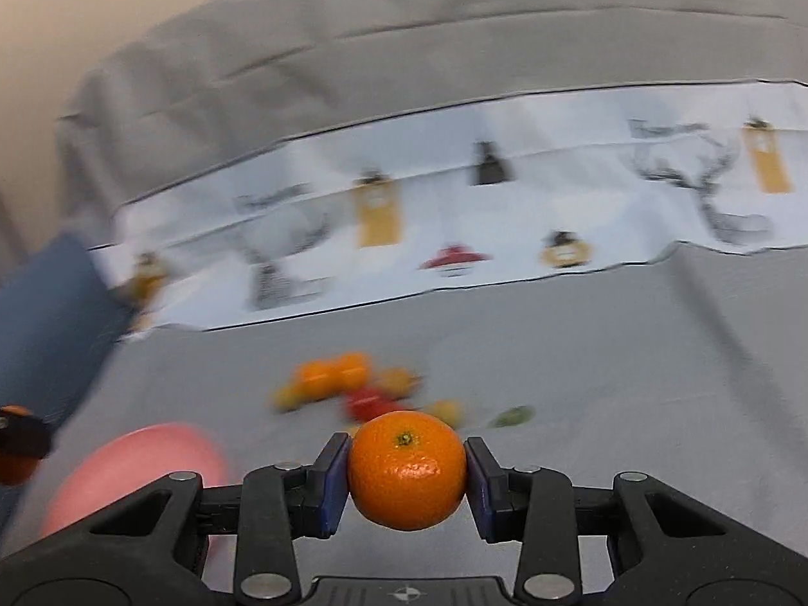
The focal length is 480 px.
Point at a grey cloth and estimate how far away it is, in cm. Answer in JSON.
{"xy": [436, 20], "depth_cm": 57.1}
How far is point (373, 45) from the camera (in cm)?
57.9
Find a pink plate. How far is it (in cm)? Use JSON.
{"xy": [129, 461], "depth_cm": 40.4}
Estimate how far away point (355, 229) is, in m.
0.67
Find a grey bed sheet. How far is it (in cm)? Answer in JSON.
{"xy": [765, 383], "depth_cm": 32.1}
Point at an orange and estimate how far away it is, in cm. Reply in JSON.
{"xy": [407, 464], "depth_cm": 11.8}
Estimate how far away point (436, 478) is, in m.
0.12
